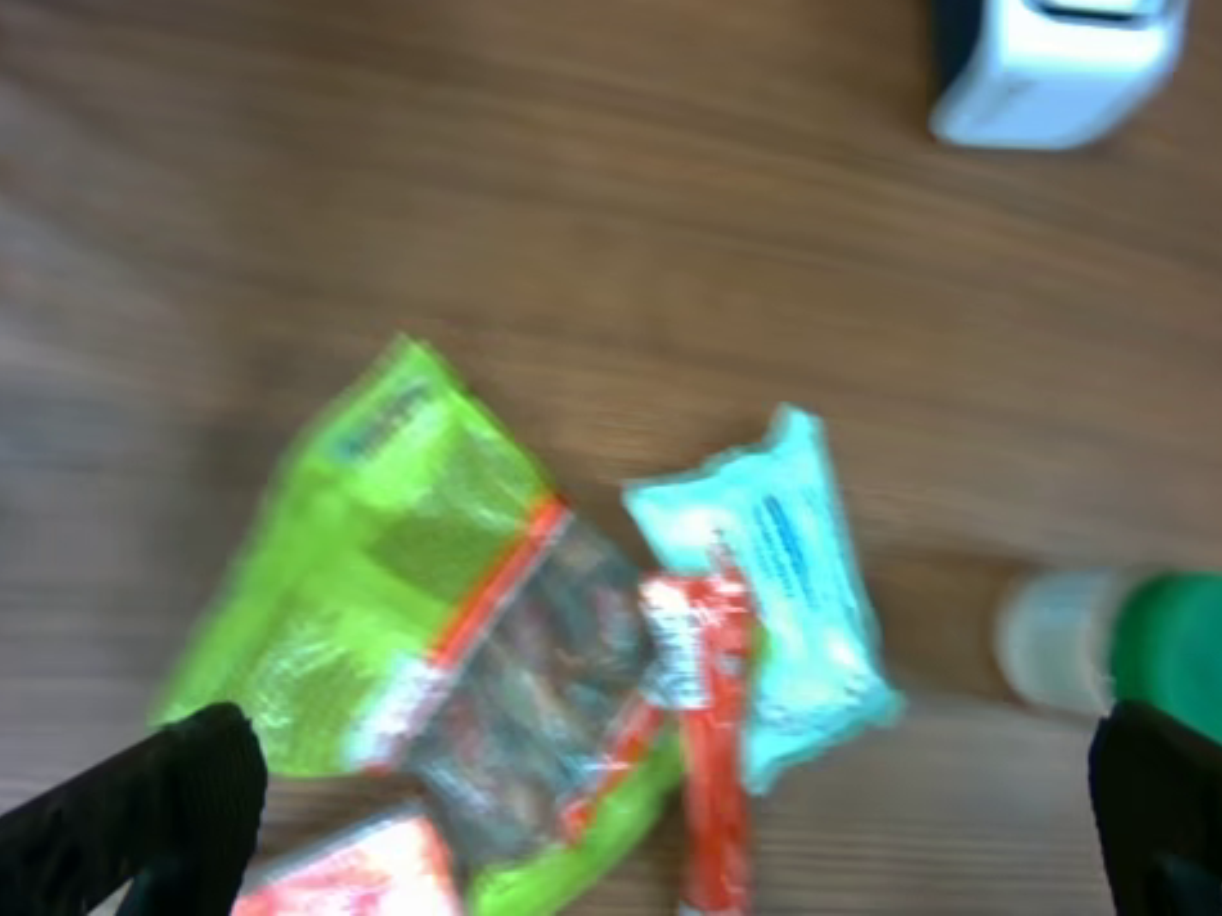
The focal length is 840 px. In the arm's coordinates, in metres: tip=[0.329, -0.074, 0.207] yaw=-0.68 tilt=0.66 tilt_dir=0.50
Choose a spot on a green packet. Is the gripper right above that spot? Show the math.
Green packet: at (425, 636)
Where the gripper would land: (514, 637)
Offset right in the image ≈ -0.028 m
Offset up in the image ≈ 0.001 m
Image right, in the arm's axes = (cos(yaw), sin(yaw)) = (cos(-0.68), sin(-0.68)) = (0.778, -0.629)
Image up, in the arm's axes = (-sin(yaw), cos(yaw)) = (0.629, 0.778)
Move = offset right × image right + offset up × image up = -0.028 × (0.778, -0.629) + 0.001 × (0.629, 0.778) = (-0.021, 0.018) m
Target = tip + move = (0.329, -0.074) + (-0.021, 0.018) = (0.308, -0.056) m
Distance to move = √((-0.021)² + 0.018²) = 0.028 m
Lined up (within 0.02 m)? 0.028 ≥ 0.02, so no
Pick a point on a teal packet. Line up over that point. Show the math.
Teal packet: at (757, 500)
Where the gripper would land: (514, 637)
Offset right in the image ≈ 0.087 m
Offset up in the image ≈ 0.048 m
Image right, in the arm's axes = (cos(yaw), sin(yaw)) = (cos(-0.68), sin(-0.68)) = (0.778, -0.629)
Image up, in the arm's axes = (-sin(yaw), cos(yaw)) = (0.629, 0.778)
Move = offset right × image right + offset up × image up = 0.087 × (0.778, -0.629) + 0.048 × (0.629, 0.778) = (0.098, -0.017) m
Target = tip + move = (0.329, -0.074) + (0.098, -0.017) = (0.427, -0.091) m
Distance to move = √(0.098² + (-0.017)²) = 0.099 m
Already lined up (within 0.02 m)? 0.099 ≥ 0.02, so no
